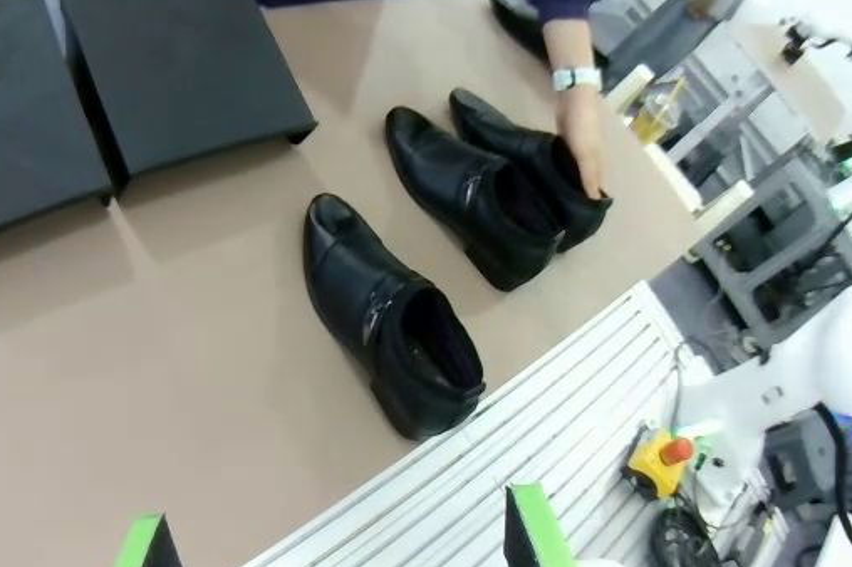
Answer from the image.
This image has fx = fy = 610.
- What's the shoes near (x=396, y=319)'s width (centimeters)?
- approximately 10.5cm
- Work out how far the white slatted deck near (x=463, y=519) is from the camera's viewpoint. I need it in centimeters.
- approximately 71.8cm
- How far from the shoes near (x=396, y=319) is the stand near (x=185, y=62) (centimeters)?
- approximately 33.7cm
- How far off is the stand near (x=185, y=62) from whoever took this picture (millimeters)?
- approximately 562mm
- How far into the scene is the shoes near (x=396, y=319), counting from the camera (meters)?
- approximately 0.522m
